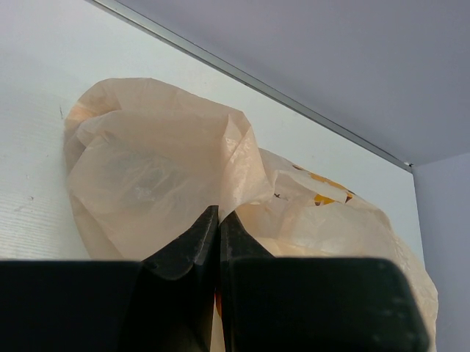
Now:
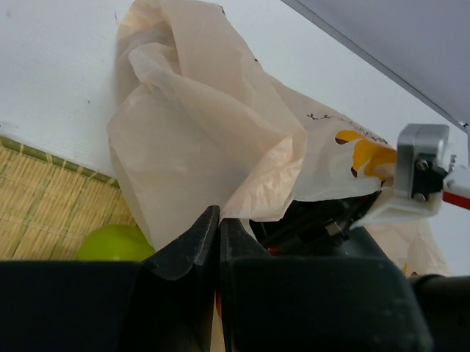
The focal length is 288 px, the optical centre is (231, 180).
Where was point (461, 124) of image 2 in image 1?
[406, 164]
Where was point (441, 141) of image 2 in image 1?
hidden
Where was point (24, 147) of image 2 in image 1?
out of view
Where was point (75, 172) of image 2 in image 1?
hidden
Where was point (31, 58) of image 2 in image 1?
out of view
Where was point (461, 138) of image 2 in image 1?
[407, 177]
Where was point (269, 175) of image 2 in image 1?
hidden
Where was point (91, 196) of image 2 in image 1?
hidden
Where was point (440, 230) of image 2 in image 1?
hidden
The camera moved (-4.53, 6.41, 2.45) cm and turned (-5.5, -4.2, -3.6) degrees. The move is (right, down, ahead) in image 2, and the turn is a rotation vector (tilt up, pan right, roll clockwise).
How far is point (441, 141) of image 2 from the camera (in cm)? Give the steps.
In image 1: hidden, so can't triangulate
Depth by eye ≈ 15.1 cm
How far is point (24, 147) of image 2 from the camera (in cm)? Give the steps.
In image 1: out of view, so can't triangulate
Depth by eye ≈ 27.6 cm
